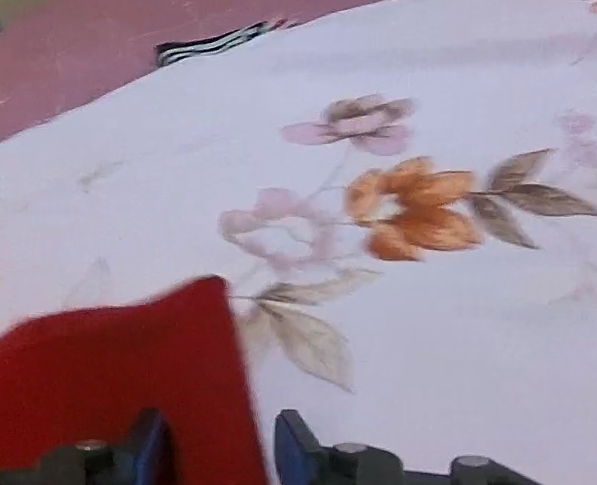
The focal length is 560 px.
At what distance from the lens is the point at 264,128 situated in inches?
10.63

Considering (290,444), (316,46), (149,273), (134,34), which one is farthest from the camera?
(134,34)

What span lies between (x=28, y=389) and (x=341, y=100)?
0.198 meters

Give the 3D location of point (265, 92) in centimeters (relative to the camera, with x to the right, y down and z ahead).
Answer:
(-1.6, -8.1, 29.6)

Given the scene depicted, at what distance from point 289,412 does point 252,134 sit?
166 mm

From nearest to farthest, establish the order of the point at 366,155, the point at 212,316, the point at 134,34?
the point at 212,316 → the point at 366,155 → the point at 134,34

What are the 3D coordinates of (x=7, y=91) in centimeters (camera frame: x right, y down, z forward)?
(-59.5, -33.1, 104.1)

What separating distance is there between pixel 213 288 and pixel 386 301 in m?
0.060

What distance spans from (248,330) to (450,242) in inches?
3.01

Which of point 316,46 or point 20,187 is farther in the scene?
point 316,46

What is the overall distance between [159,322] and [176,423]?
0.045 meters

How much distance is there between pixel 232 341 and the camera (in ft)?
0.574

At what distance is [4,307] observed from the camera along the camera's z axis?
0.705 feet

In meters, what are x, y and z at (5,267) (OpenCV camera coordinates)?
(-0.133, 0.010, 0.234)

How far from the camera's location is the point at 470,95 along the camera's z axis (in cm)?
25.6

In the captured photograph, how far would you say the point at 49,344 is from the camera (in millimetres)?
165

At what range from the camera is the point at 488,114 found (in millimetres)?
242

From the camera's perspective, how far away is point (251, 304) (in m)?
0.192

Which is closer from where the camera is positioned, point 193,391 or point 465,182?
point 193,391

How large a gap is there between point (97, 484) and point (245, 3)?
1101mm

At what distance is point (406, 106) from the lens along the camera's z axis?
259mm

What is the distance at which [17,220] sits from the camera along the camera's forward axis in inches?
10.15

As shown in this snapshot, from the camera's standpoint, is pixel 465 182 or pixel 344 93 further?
pixel 344 93
